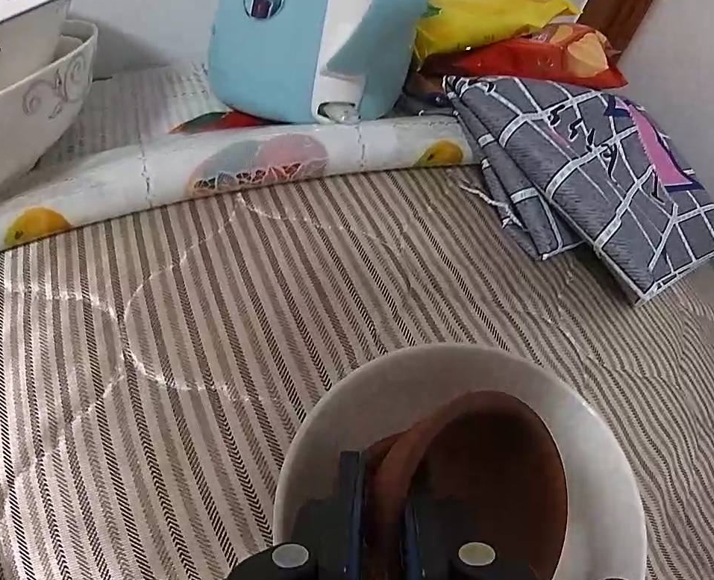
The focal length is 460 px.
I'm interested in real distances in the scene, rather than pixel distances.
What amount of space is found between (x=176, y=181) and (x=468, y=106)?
184 mm

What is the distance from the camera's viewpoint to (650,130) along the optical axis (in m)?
0.351

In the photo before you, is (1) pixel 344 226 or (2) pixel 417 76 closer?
(1) pixel 344 226

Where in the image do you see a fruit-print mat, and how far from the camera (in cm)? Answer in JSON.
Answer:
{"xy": [252, 166], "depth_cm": 23.6}

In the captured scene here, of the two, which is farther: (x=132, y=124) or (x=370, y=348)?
(x=132, y=124)

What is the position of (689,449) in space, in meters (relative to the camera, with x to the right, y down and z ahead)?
(0.208, 0.093, 0.218)

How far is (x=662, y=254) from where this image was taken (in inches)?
12.51

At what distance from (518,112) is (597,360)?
0.531 ft

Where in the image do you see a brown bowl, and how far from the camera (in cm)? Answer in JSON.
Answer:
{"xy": [490, 472], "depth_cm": 12.4}

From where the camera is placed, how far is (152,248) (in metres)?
0.214

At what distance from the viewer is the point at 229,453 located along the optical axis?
16.3 cm

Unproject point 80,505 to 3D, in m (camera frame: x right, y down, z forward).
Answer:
(-0.105, 0.076, 0.135)

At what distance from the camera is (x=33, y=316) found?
17.5 centimetres

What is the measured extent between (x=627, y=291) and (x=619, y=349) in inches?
1.47

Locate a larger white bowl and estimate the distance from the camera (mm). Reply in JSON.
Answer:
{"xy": [601, 450], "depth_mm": 138}

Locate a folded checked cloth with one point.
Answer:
[601, 166]

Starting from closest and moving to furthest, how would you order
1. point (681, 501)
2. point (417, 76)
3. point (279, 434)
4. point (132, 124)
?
point (279, 434) < point (681, 501) < point (132, 124) < point (417, 76)

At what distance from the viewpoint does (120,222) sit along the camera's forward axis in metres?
0.219

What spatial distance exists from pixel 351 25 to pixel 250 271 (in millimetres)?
150

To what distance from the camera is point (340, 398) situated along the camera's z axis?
125mm

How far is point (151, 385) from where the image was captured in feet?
0.565
